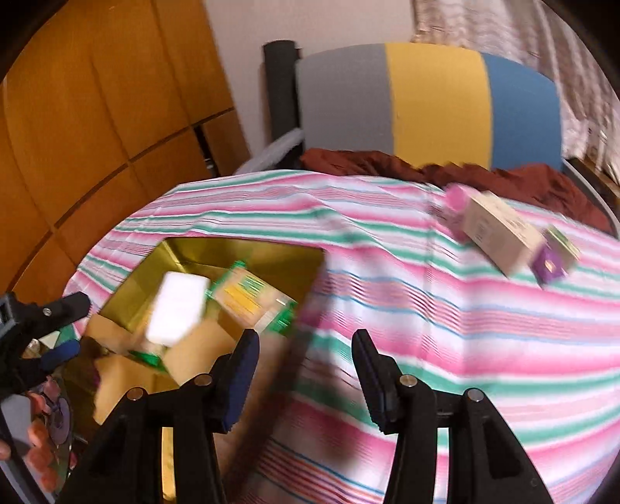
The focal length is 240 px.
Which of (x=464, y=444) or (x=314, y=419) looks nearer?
(x=464, y=444)

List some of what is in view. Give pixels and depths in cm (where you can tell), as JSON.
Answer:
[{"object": "dropped cracker packet", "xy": [252, 300], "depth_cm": 23.7}, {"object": "tin", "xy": [236, 252], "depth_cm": 28.2}, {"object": "beige box", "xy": [500, 232], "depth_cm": 19.2}, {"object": "purple box", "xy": [552, 259]}, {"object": "striped tablecloth", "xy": [426, 310], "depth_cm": 19.7}]

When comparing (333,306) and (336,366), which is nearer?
(336,366)

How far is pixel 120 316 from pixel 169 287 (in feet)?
0.39

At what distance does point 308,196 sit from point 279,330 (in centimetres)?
23.5

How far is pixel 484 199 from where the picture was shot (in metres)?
0.22

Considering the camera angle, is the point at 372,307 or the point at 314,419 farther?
the point at 372,307

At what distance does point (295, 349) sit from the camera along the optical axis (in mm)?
174

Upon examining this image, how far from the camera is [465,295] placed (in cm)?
20.6

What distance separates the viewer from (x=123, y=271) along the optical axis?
1.280ft

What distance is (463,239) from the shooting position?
256mm

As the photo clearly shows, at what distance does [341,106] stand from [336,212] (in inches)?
27.62

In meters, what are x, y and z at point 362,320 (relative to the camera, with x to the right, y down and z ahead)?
(0.053, 0.045, 0.211)

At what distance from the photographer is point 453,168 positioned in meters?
0.34

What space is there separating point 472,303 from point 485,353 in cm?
5.7

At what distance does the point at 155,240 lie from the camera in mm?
448

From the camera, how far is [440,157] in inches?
27.57

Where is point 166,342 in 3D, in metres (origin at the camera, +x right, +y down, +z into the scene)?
(-0.144, 0.074, 0.211)
